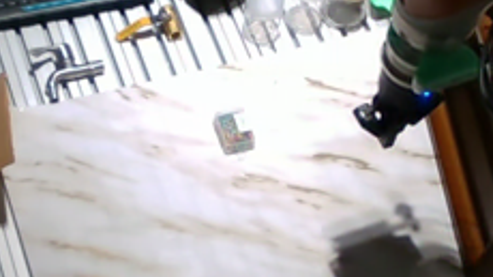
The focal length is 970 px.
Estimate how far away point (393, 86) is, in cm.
119.5
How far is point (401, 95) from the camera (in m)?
1.196
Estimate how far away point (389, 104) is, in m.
1.233
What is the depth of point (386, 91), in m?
1.211
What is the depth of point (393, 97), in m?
1.208
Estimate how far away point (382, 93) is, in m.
1.222
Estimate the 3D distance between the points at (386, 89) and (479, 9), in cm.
20.1
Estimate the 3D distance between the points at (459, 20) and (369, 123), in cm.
23.6
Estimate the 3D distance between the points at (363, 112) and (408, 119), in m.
0.069
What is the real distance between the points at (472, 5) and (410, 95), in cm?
19.0
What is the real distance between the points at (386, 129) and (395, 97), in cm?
8.8
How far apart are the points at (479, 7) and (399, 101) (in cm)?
20.4
